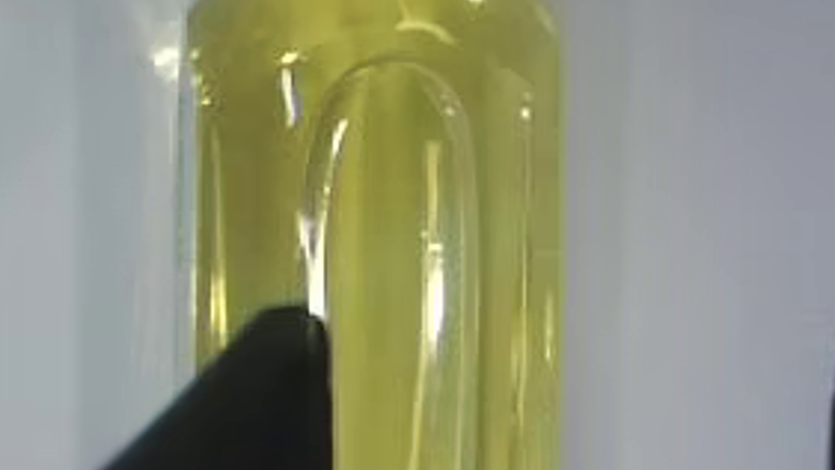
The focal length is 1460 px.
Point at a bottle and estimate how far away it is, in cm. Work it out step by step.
Pixel: (375, 251)
Edges: (185, 165), (563, 165)
Apparent size = 563 − 185 = 378 px
Real size ≈ 6.4 cm
Distance = focal length × real size / apparent size = 1460 × 6.4 / 378 = 24.7 cm
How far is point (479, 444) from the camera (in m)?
0.259
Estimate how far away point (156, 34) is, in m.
0.266
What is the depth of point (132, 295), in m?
0.269
